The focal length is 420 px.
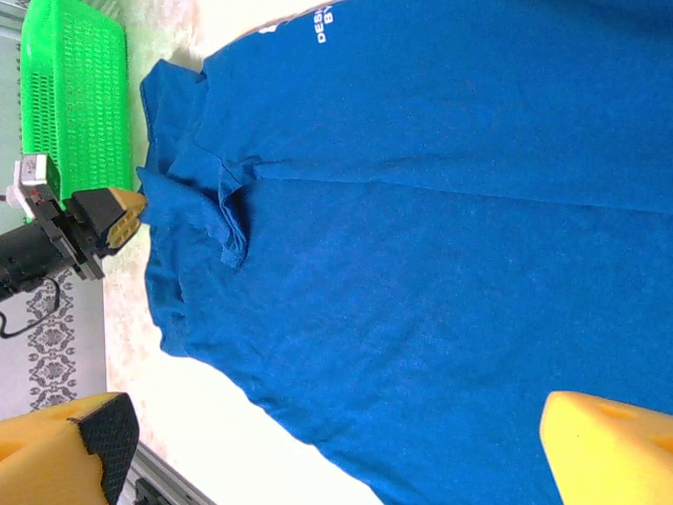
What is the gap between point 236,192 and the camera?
1.282 feet

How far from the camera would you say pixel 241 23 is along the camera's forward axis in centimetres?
39.5

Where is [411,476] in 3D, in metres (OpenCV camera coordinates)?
(0.049, 0.143, 0.268)

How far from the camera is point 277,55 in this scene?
336 mm

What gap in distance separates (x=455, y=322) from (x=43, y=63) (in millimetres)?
825

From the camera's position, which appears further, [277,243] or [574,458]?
[277,243]

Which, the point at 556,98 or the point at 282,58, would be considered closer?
the point at 556,98

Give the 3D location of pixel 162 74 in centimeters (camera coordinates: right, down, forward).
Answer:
(-19.8, -20.8, 46.8)

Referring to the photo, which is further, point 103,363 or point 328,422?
point 103,363

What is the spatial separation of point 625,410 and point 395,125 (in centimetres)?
21.9

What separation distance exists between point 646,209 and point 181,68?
0.44m

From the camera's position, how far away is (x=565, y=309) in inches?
7.94

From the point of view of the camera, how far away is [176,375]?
52.7 cm

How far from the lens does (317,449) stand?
0.34 metres

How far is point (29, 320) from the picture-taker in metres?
0.71

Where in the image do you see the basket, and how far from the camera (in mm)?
[79, 95], 539 mm

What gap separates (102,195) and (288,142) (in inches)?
9.13

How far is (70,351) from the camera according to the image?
0.75 metres
